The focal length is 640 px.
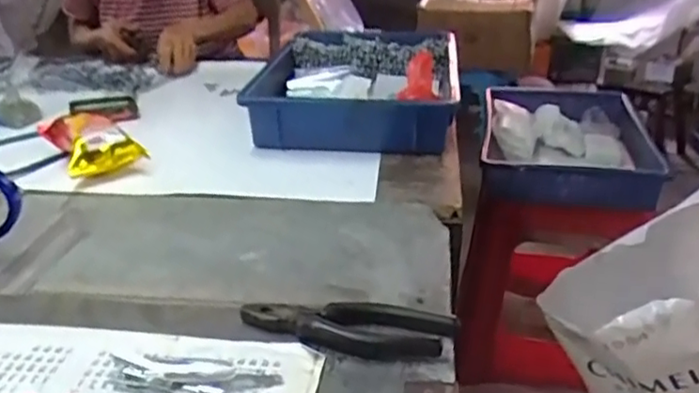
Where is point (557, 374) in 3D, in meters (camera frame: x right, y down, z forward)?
(0.385, 0.330, 1.186)

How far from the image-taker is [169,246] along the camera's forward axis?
2.181 ft

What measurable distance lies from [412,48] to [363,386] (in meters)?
0.88

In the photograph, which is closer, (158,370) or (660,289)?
(158,370)

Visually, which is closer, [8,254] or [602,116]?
[8,254]

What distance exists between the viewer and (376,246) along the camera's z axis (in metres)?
0.62

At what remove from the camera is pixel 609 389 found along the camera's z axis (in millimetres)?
842

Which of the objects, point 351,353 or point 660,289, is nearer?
point 351,353

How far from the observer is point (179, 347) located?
48.4 centimetres

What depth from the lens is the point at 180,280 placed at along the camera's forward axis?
59.7 cm

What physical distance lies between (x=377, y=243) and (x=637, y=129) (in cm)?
93.8

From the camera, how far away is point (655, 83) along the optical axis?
2.49 meters

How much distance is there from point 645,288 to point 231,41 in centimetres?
115.9

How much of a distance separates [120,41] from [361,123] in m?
0.88

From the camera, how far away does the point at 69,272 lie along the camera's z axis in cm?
60.2

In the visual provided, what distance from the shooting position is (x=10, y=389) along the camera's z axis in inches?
17.97

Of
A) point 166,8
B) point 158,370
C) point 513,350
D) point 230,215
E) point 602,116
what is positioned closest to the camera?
point 158,370

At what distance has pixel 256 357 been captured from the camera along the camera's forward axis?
1.563ft

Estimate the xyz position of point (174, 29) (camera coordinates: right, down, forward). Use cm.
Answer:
(-34.8, -33.2, 127.4)

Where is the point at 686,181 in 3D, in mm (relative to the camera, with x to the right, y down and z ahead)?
(1314, -57, 2499)

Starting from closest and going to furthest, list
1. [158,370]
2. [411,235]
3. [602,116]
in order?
[158,370]
[411,235]
[602,116]

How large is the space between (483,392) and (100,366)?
2.864ft
